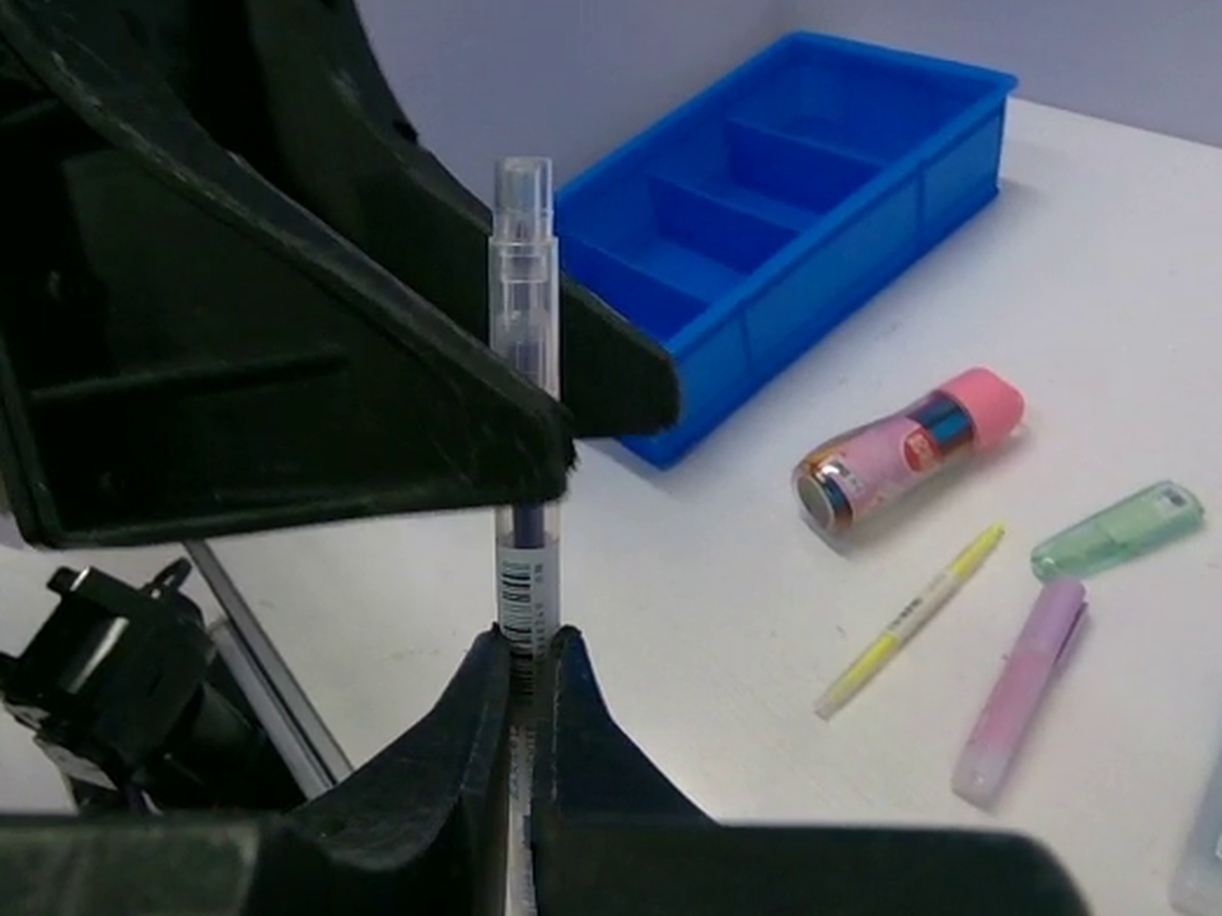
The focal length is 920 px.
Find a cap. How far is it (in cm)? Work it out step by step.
Location: (991, 400)
Edge pixels: (967, 372), (1006, 433)
Span in the image = sqrt((1006 - 967)^2 + (433 - 372)^2) = 72 px
Actual span: about 3.9 cm
Depth = focal length * actual span / span in the image = 920 * 3.9 / 72 = 49.8 cm
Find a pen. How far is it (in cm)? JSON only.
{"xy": [938, 592], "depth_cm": 46.5}
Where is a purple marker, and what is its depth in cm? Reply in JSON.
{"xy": [1057, 615], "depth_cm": 42.5}
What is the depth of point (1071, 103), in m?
0.685
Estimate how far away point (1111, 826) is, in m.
0.379
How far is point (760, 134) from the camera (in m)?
0.668
